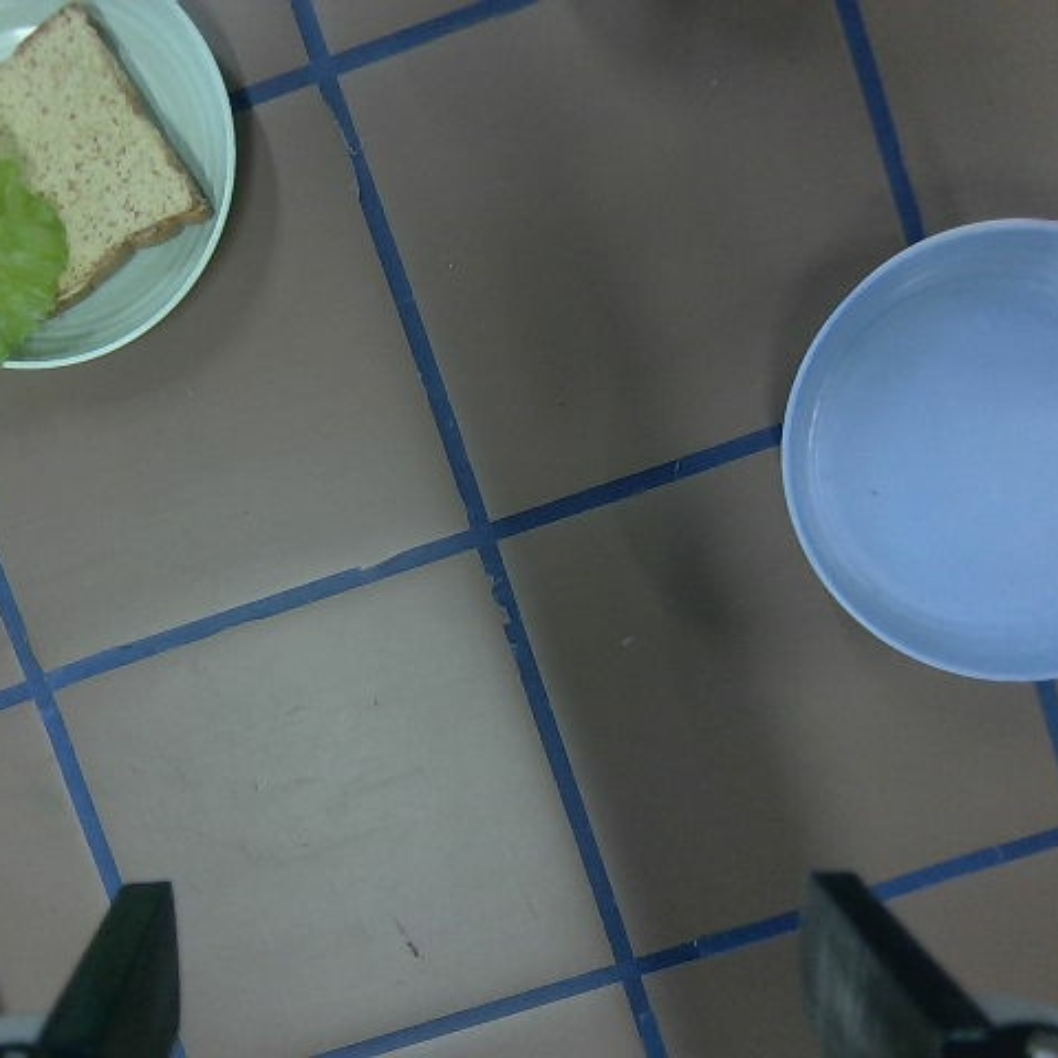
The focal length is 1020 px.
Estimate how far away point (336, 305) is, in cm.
50.5
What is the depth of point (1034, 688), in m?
0.509
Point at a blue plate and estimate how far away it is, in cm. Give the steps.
Location: (942, 424)
Opposite edges: (942, 234), (942, 666)
Size in pixels = 666 - 234 = 432 px
Actual size ≈ 19.9 cm
Depth = focal length × actual size / size in pixels = 1020 × 19.9 / 432 = 47.0 cm
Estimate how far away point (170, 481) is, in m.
0.517
